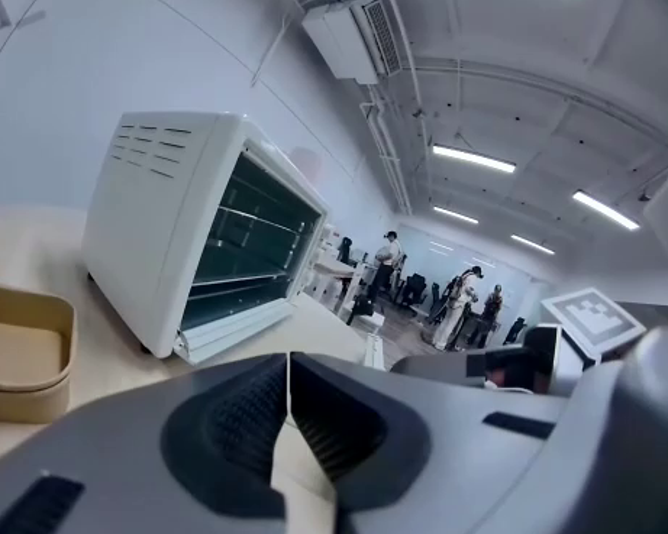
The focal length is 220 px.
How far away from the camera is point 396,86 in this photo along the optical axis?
2595 mm

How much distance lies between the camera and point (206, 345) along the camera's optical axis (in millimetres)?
223

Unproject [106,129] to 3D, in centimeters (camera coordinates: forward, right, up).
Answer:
(72.4, -134.5, 84.8)

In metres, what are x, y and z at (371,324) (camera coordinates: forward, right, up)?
(2.026, 0.352, -0.530)

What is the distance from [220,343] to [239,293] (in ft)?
0.57

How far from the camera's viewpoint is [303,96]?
2.02 metres

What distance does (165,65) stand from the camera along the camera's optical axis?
83.1cm

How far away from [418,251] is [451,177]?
1.85 meters

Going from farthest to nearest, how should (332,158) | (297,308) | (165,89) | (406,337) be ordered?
(406,337) > (332,158) > (165,89) > (297,308)

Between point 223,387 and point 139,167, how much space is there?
247 millimetres

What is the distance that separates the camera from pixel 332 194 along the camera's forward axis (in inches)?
131.73

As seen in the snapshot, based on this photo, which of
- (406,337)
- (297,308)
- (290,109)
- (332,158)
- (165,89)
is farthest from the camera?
(406,337)

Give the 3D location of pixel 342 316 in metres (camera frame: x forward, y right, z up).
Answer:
(2.105, 0.089, -0.471)

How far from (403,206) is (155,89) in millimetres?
5282

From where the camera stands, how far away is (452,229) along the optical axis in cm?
524.8

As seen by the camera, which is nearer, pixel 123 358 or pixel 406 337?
pixel 123 358

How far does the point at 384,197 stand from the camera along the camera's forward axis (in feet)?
18.25

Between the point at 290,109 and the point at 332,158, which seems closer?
the point at 290,109

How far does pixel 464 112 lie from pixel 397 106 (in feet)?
3.34

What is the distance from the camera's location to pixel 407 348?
3.01 meters

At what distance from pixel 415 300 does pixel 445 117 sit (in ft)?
11.94

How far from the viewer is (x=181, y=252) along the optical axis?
15.6cm

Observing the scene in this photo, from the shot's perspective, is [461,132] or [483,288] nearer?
[461,132]
